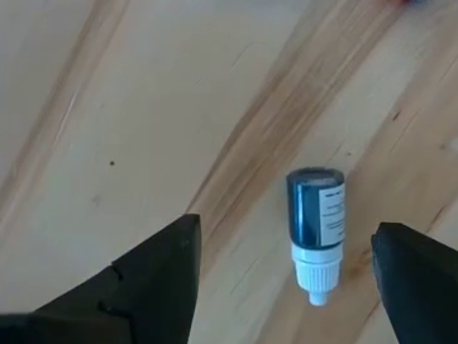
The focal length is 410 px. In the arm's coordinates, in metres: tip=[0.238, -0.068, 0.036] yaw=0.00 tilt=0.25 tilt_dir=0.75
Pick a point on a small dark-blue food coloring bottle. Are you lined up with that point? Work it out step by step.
Small dark-blue food coloring bottle: pixel (316, 225)
Spot straight below the gripper: (264, 199)
Offset right in the picture: about 0.014 m
Offset up in the picture: about -0.005 m
Picture right, in the arm's axes = (cos(yaw), sin(yaw)) = (cos(0.00), sin(0.00)) = (1.000, 0.000)
Picture up, in the arm's axes = (-sin(yaw), cos(yaw)) = (0.000, 1.000)
Move = offset right * picture right + offset up * picture up = 0.014 * (1.000, 0.000) + (-0.005) * (0.000, 1.000) = (0.014, -0.005) m
New position = tip + move = (0.238, -0.068) + (0.014, -0.005) = (0.252, -0.073) m
Distance to move = sqrt(0.014^2 + (-0.005)^2) = 0.015 m
Lined up (within 0.02 m)? 0.015 < 0.02, so yes
